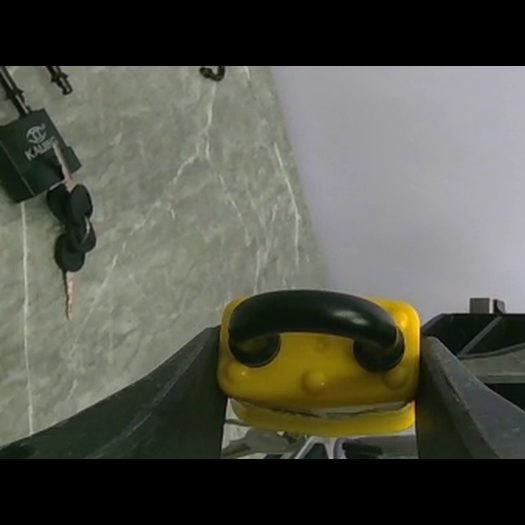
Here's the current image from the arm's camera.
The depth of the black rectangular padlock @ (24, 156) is 16.7 inches.
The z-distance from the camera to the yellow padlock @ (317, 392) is 5.0 inches.
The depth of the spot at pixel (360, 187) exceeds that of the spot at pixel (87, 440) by 28.6 inches.
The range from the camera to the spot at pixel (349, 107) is 30.8 inches.
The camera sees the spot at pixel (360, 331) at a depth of 4.5 inches.
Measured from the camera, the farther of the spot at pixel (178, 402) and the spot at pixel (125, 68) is the spot at pixel (125, 68).
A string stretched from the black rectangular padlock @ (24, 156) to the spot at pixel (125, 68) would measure 6.5 inches.
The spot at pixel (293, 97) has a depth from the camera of 32.1 inches.
